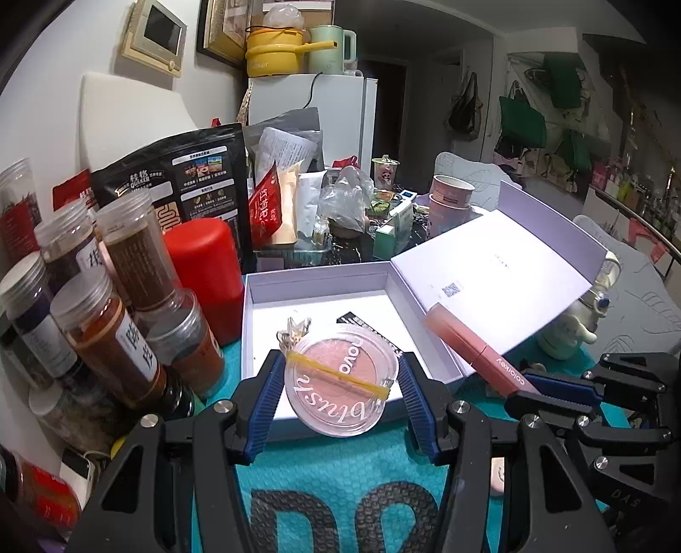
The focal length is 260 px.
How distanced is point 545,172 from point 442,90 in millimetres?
1398

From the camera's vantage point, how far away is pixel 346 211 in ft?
1.535

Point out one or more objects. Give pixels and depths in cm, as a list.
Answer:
- open lilac box (315, 280): 39.3 cm
- red canister (204, 264): 25.9 cm

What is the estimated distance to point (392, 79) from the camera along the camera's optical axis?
2749 millimetres

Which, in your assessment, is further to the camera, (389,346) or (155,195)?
(155,195)

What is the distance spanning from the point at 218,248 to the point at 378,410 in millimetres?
244

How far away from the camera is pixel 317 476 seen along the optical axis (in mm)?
205

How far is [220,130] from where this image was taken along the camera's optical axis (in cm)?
30.8

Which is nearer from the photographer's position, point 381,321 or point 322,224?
point 381,321

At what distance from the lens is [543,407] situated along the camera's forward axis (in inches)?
3.67

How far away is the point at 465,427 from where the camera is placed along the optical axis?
6.5 centimetres

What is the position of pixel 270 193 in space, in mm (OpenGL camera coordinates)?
(-121, 167, -429)

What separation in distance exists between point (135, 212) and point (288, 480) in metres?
0.279

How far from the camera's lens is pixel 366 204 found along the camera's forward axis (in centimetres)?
54.1

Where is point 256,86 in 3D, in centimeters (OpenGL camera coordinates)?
(-31.5, 77.2, -74.4)

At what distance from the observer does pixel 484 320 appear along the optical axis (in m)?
0.269

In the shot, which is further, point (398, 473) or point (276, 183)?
point (276, 183)

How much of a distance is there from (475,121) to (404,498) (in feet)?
7.851
